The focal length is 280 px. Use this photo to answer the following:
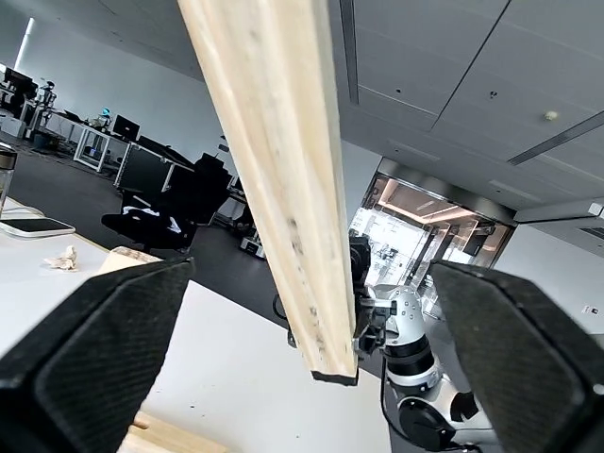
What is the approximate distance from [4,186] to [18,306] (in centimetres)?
26.2

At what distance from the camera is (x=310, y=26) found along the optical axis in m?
0.074

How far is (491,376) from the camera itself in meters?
0.062

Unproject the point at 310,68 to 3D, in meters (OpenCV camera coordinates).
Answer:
(0.001, -0.049, 0.079)

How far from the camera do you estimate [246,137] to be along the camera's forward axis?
90 mm

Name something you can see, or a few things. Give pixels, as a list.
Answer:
- ceiling (453, 57)

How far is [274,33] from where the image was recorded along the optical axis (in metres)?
0.072

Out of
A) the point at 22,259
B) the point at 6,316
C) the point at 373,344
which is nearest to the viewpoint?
the point at 373,344

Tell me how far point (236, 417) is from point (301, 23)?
1.514ft

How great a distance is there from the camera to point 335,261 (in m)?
0.123

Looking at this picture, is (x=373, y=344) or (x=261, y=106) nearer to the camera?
(x=261, y=106)

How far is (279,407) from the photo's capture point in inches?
18.33

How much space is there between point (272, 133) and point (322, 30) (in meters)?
0.030

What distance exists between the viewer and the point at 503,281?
6.5 cm

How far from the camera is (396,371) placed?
41.1 centimetres

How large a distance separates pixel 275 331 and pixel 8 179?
0.608m

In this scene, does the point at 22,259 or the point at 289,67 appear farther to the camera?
the point at 22,259

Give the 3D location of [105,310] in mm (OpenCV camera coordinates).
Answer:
(-41, 12, 57)
